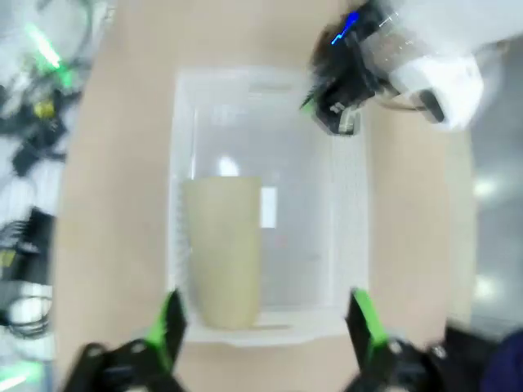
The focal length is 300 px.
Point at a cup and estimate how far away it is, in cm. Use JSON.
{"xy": [223, 245], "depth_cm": 27.7}
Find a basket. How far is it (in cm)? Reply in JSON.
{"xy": [351, 212], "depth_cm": 39.4}
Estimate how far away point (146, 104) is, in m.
0.373
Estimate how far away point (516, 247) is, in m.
1.393
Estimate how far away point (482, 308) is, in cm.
128.2
